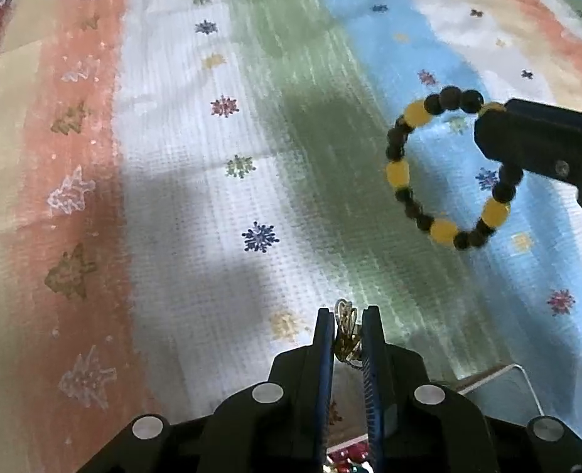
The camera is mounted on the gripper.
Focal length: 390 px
point column 70, row 313 distance from lens	217 mm.
which nearer point column 63, row 424 vs point column 404, row 57	Point column 63, row 424.
measured depth of point column 81, row 53	316 mm.
